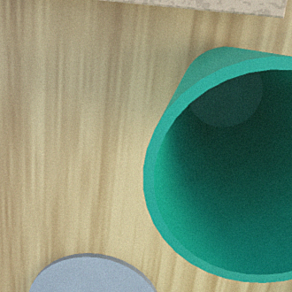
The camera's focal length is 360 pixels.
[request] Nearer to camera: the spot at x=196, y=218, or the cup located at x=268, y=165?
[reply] The spot at x=196, y=218.
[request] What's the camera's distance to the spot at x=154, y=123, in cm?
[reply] 20 centimeters.
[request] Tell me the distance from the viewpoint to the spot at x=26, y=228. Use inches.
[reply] 9 inches.
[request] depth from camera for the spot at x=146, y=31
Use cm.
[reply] 19 centimeters.
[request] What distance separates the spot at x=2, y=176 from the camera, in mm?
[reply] 226 millimeters.
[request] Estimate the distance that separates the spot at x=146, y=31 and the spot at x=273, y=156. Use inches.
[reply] 4 inches.
